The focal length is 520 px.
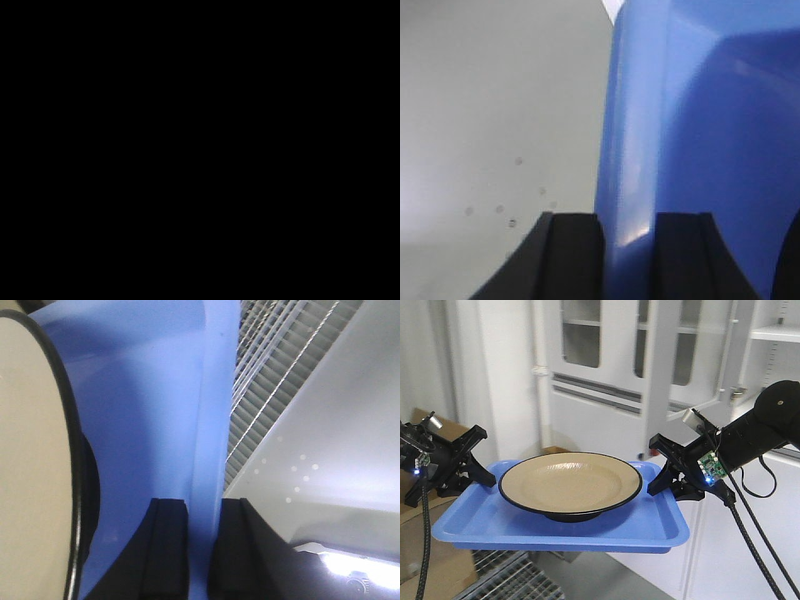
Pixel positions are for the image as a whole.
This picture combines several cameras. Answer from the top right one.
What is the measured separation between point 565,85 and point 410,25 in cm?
41.8

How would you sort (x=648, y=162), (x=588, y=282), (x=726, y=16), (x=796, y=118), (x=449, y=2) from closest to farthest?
1. (x=588, y=282)
2. (x=648, y=162)
3. (x=726, y=16)
4. (x=796, y=118)
5. (x=449, y=2)

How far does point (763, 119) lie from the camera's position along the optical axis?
206 mm

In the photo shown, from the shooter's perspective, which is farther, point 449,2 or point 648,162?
point 449,2

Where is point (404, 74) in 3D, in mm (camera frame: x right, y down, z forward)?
(-388, -151, 1065)

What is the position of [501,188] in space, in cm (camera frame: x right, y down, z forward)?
(-23.4, 9.0, 127.1)

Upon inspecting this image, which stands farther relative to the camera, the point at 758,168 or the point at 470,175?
the point at 470,175

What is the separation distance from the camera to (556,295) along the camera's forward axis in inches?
3.42

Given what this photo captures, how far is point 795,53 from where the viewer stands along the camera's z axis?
0.20 m

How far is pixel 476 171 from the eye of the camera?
121.2cm

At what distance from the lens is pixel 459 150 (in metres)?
1.17

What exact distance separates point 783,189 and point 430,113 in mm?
1002

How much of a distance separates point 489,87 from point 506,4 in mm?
193

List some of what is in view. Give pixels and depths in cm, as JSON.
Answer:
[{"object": "tray", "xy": [726, 98], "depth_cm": 19.3}]

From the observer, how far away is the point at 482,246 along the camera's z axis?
1.28 meters

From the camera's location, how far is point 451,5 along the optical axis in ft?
3.63

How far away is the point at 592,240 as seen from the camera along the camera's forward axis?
3.95 inches

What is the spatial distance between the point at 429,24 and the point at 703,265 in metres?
1.09
